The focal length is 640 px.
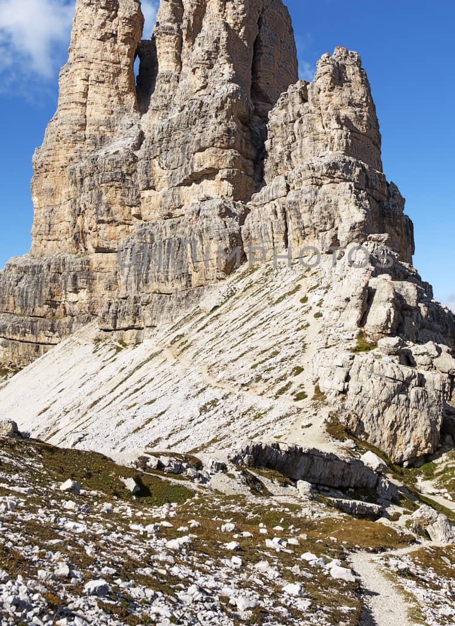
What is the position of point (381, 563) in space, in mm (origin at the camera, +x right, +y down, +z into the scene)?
(6539, 10563, 28042)

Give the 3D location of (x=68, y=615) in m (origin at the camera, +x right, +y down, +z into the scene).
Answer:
(-3.63, 6.90, 15.63)

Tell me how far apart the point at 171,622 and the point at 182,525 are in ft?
38.2

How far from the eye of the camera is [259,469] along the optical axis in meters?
42.7

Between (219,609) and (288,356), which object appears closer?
(219,609)

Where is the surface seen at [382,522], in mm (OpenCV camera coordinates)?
(9203, 12376, 39109)

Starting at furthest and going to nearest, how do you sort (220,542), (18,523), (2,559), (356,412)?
(356,412) > (220,542) > (18,523) > (2,559)

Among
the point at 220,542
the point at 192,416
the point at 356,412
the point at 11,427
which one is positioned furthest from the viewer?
the point at 192,416

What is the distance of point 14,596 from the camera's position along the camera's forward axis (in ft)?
50.6

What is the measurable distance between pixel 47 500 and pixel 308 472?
21.8 metres

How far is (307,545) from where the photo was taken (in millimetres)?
28594

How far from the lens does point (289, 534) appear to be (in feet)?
98.3

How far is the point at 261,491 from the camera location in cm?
3868

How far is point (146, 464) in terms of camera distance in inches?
1616

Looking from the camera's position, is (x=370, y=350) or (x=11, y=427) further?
(x=370, y=350)

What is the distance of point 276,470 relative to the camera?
1726 inches

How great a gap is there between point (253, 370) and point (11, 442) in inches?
1658

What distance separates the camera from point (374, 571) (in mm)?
27035

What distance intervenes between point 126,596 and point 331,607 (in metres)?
7.51

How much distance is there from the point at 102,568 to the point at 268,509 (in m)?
15.9

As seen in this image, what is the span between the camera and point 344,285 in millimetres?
73243

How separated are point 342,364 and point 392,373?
4865 mm

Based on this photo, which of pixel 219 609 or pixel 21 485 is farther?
pixel 21 485
